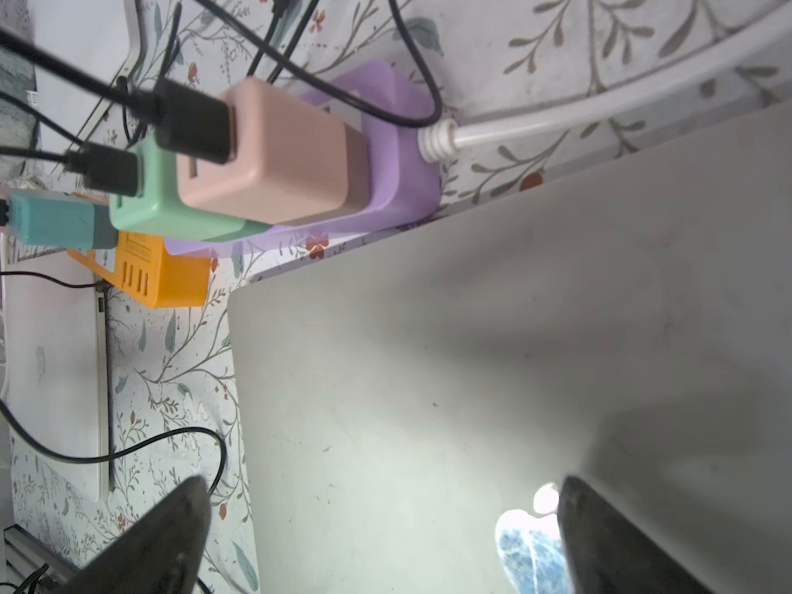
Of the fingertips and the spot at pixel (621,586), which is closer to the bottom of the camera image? The spot at pixel (621,586).
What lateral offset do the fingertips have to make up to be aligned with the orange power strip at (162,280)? 13.5 centimetres to the left.
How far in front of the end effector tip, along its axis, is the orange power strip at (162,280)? About 13.5 centimetres.
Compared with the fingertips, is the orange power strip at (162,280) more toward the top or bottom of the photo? Top.
